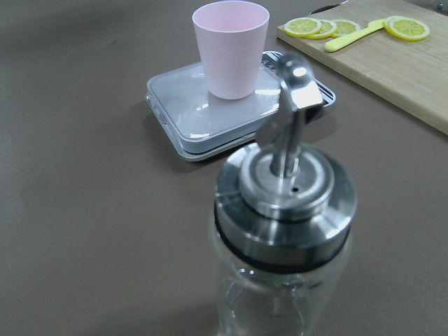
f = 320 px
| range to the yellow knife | 18.3 inches |
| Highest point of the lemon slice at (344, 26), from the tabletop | 0.9 inches |
